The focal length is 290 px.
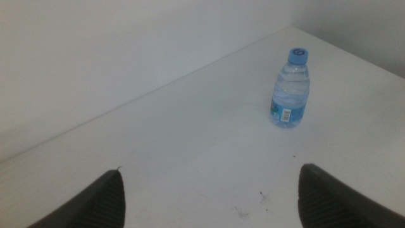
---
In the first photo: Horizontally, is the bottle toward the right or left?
right
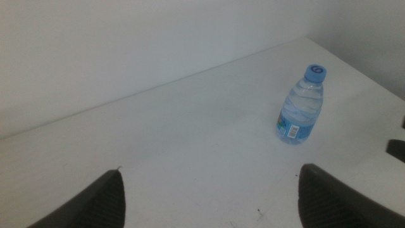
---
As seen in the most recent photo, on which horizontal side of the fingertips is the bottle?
right
